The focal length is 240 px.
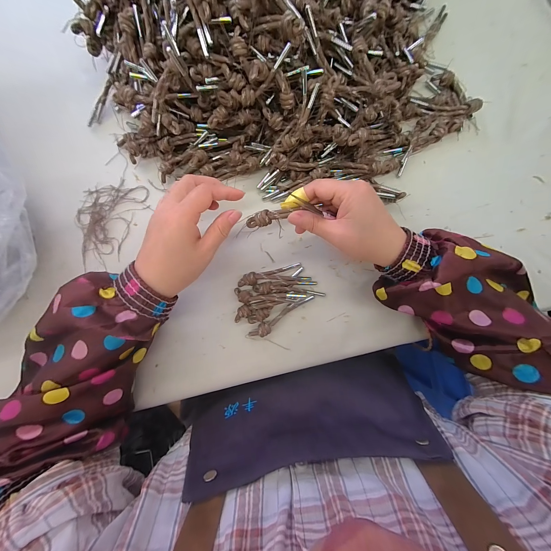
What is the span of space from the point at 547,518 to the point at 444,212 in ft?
0.958

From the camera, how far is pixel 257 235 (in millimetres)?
310

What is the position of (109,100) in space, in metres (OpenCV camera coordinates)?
(-0.224, -0.236, 0.316)

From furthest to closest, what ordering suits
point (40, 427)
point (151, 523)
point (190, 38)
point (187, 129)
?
point (187, 129)
point (190, 38)
point (40, 427)
point (151, 523)

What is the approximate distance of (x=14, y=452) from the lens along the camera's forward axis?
20.3 cm

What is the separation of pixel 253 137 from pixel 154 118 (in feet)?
0.377

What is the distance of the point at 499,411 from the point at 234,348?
273mm

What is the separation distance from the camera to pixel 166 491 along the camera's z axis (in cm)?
21.9

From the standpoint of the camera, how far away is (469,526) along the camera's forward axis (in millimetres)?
166

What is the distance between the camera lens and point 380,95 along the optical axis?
25.5 cm

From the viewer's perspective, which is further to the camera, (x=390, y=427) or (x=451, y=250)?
(x=390, y=427)

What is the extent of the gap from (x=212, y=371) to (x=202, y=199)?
20.5cm

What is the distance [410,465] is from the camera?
208mm

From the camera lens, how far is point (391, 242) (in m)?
0.218

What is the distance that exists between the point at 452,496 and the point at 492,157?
1.236 ft

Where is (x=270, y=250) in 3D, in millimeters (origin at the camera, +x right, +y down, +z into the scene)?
(-7, -33, 307)

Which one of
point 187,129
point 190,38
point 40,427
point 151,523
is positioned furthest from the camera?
point 187,129

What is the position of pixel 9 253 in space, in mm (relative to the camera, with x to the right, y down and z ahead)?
(-258, -22, 228)

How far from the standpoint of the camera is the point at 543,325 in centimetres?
21.6

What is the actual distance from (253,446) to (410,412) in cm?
16.5

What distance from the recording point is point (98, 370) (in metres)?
0.226

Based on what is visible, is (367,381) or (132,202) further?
(132,202)
